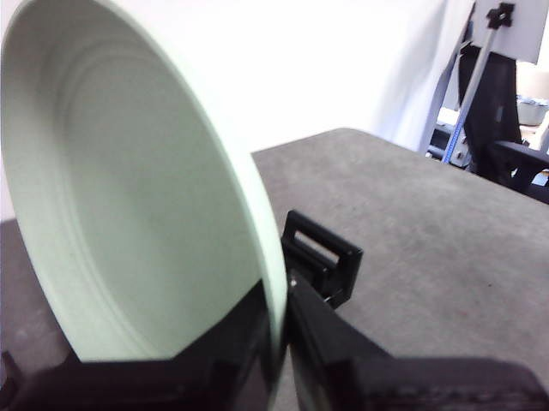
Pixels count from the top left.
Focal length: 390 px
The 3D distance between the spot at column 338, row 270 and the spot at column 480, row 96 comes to 136.5 centimeters.
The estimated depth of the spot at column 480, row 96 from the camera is 153.4 centimeters.
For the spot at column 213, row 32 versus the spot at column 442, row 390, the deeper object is the spot at column 213, row 32.
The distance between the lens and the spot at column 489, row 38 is 115.1 centimeters.
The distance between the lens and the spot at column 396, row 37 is 111.6 centimeters.
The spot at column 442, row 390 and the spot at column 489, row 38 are 135.1 centimeters apart.
